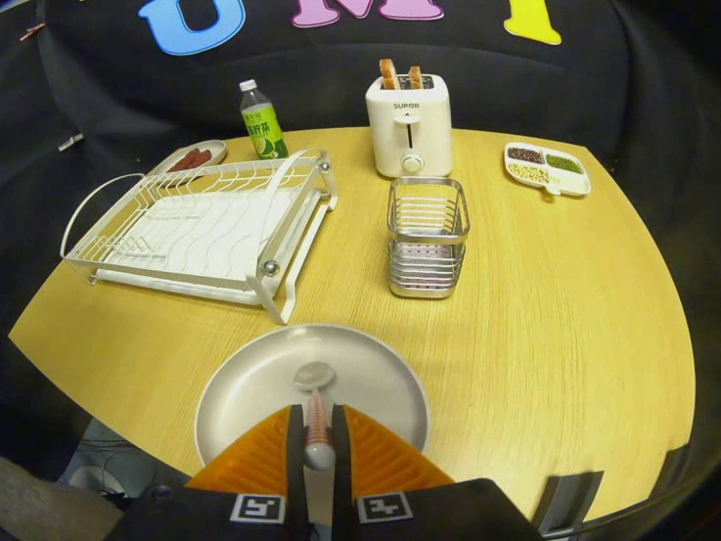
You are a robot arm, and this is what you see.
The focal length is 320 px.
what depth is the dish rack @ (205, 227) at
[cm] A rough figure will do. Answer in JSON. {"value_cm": 44}
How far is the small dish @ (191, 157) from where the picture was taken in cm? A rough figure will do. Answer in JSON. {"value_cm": 66}
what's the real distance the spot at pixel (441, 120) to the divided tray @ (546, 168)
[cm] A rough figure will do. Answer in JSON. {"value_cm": 20}
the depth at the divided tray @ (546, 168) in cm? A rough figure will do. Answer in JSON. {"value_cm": 44}
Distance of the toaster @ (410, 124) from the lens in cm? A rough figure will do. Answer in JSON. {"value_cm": 39}
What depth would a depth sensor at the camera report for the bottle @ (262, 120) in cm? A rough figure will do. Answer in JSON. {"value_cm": 49}
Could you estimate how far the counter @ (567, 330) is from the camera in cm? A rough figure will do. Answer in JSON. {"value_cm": 26}
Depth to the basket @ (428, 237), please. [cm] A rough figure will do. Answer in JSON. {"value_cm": 26}
